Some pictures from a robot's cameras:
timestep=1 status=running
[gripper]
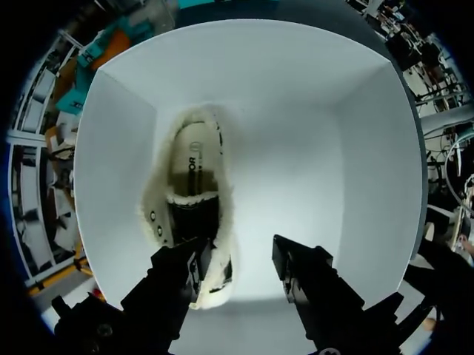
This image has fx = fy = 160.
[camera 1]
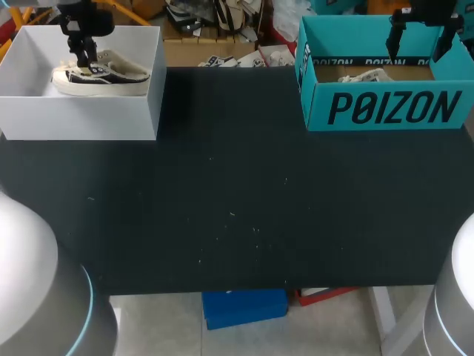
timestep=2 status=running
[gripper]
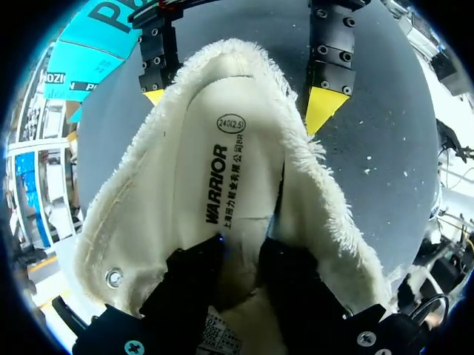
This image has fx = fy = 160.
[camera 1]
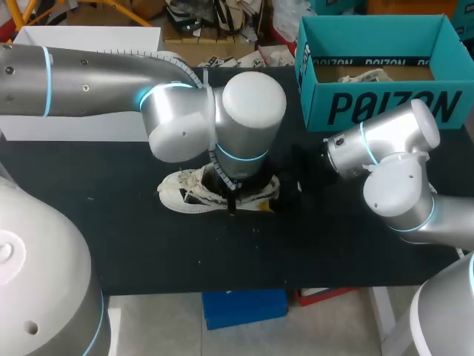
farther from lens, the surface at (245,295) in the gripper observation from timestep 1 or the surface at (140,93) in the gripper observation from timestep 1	the surface at (245,295) in the gripper observation from timestep 1
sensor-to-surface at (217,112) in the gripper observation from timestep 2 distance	0.089 m
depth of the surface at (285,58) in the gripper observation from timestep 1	0.112 m
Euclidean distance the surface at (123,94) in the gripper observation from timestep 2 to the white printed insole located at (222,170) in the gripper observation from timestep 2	0.171 m
